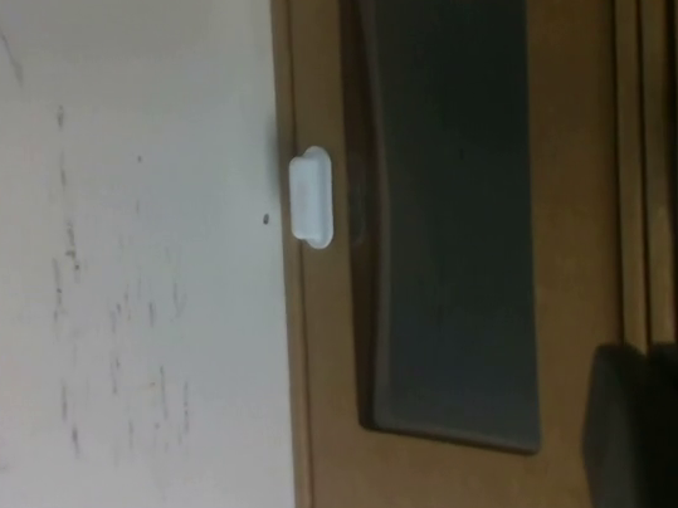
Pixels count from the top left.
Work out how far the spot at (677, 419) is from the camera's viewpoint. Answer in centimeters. 8.8 centimeters
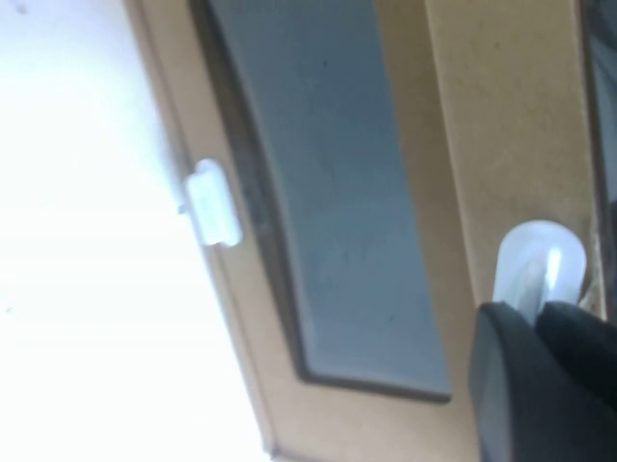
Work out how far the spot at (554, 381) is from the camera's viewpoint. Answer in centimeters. 8.4 centimeters
